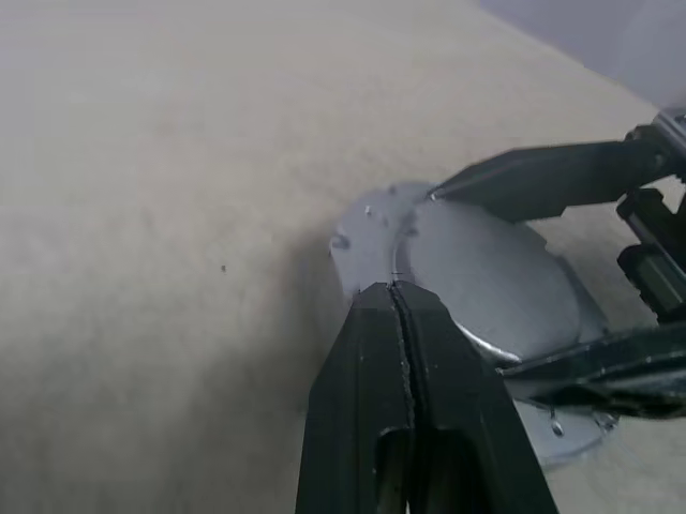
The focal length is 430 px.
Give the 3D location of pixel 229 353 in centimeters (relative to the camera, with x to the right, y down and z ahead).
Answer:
(-3.5, 2.9, 12.9)

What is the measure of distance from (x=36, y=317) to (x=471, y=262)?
129mm

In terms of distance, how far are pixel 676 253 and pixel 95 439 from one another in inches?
7.10

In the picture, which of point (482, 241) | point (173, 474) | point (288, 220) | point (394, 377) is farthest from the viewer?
point (288, 220)

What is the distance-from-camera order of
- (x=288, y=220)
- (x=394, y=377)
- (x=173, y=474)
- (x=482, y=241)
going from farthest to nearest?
(x=288, y=220) > (x=482, y=241) > (x=173, y=474) > (x=394, y=377)

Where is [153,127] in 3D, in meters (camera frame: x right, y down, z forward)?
(-0.091, -0.064, 0.200)

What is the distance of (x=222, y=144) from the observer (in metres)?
0.205

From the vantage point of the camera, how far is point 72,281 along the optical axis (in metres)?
0.133

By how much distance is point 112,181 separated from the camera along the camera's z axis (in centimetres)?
16.9

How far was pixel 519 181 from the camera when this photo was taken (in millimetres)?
143

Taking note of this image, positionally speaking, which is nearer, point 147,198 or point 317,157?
point 147,198

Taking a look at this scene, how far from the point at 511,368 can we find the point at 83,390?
4.40 inches

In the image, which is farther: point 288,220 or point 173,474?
point 288,220

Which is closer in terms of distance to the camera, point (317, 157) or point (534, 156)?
point (534, 156)

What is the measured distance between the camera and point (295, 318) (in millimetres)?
145

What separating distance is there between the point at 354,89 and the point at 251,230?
15.2 cm

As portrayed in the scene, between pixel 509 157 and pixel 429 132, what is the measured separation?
0.132 meters

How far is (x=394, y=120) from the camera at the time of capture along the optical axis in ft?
0.862

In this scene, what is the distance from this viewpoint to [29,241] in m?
0.139

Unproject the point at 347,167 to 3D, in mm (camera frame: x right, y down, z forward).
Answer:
(2, -48, 218)

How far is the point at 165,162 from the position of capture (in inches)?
7.34

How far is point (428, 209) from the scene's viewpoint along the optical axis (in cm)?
13.8

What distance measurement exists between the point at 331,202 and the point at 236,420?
109 millimetres
